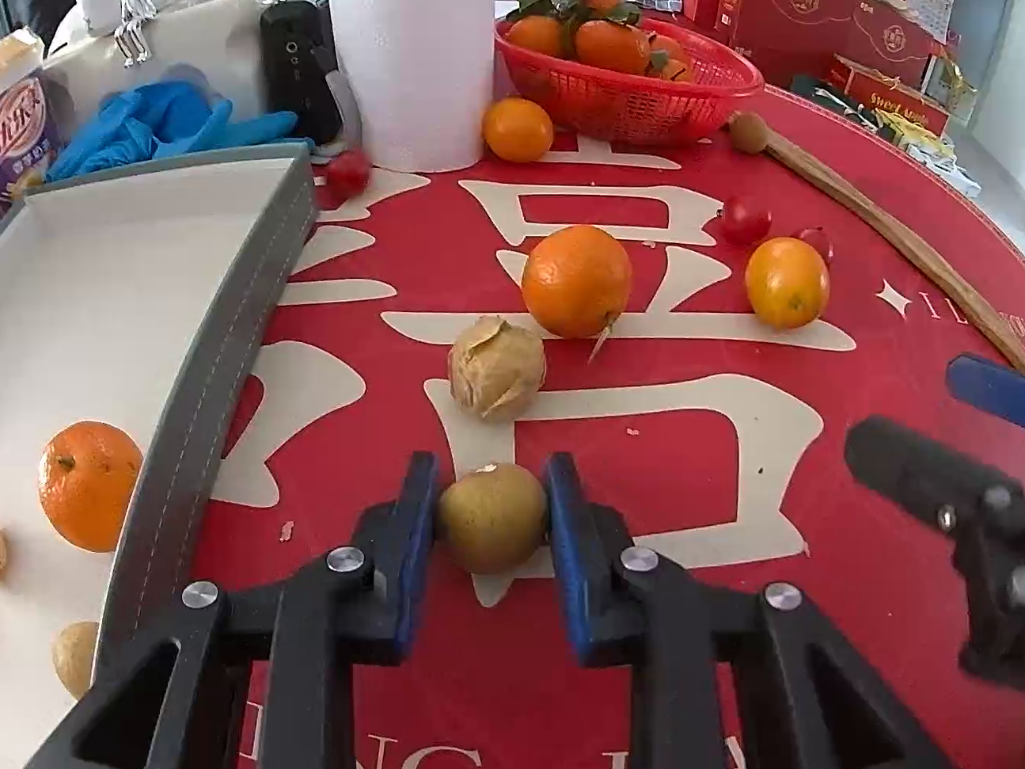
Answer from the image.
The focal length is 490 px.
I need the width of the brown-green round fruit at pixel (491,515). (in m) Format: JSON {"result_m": 0.024}
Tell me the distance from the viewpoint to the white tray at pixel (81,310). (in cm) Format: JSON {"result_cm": 16.2}
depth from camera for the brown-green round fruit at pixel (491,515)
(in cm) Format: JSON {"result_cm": 9.9}
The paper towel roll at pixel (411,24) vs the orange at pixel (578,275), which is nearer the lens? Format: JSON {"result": "orange"}
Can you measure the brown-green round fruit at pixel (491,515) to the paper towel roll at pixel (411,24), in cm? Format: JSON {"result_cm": 18.5}
